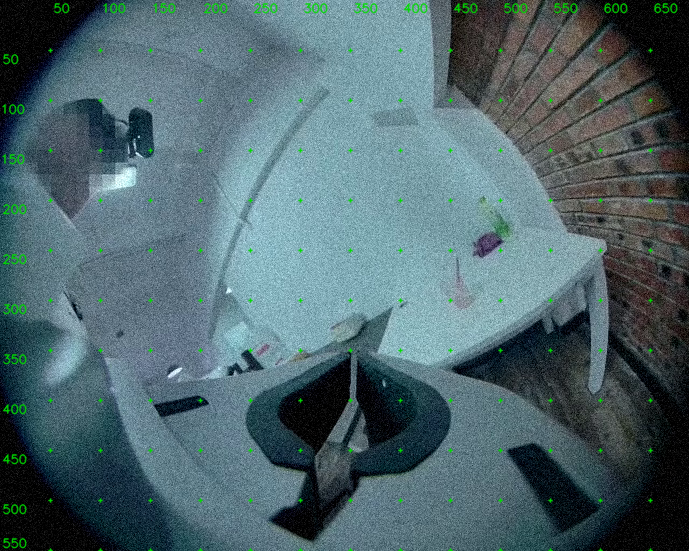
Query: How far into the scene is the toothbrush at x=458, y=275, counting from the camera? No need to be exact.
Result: Roughly 433 mm.
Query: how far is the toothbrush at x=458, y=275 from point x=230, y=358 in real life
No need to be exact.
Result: Around 4809 mm, point to point.
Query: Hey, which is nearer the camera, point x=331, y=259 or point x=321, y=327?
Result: The nearer one is point x=331, y=259.
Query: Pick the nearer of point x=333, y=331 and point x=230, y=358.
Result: Point x=333, y=331 is closest.
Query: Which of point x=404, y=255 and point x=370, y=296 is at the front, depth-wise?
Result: It looks like point x=404, y=255 is nearer.
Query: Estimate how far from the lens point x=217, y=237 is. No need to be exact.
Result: It's about 1522 mm away.
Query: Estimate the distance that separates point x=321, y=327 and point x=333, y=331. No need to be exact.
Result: It comes to 304 mm.
